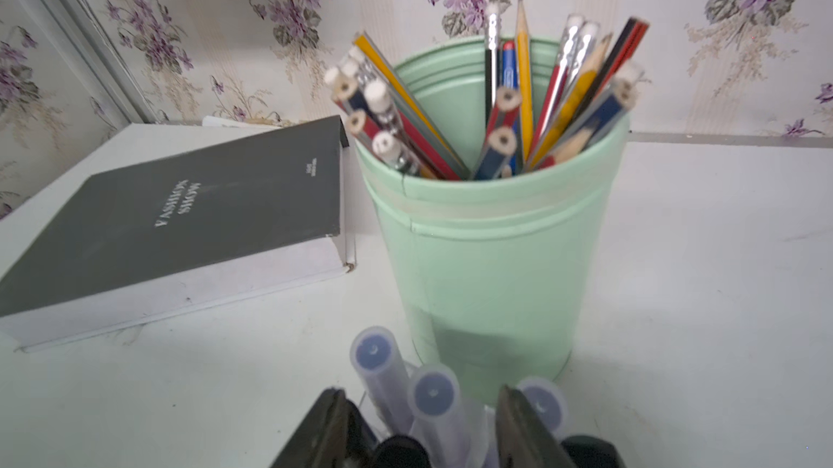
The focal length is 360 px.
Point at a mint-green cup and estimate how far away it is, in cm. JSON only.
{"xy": [488, 245], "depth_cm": 11.8}
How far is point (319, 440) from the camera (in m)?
0.075
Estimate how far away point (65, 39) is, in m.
0.477
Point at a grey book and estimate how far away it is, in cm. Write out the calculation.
Pixel: (200, 228)
Opposite edges: (2, 277), (342, 194)
Apparent span = √((342 − 2)² + (277 − 194)²) = 350 px
Actual span ≈ 26.9 cm
Distance = focal length × actual span ÷ apparent span = 360 × 26.9 ÷ 350 = 27.7 cm
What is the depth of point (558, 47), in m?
0.164
